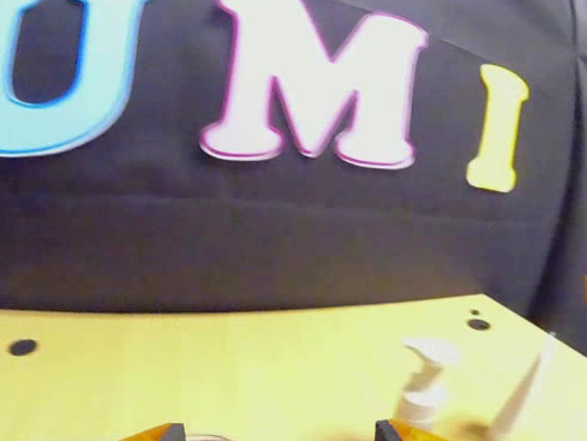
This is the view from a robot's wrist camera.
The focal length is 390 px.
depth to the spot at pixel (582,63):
71.0 centimetres
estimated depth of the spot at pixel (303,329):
60.0 centimetres
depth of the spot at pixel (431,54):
58.7 centimetres
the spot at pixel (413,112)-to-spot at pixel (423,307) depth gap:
11.3 centimetres
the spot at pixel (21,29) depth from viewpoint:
36.5 centimetres
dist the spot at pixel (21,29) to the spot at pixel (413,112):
62.4 centimetres
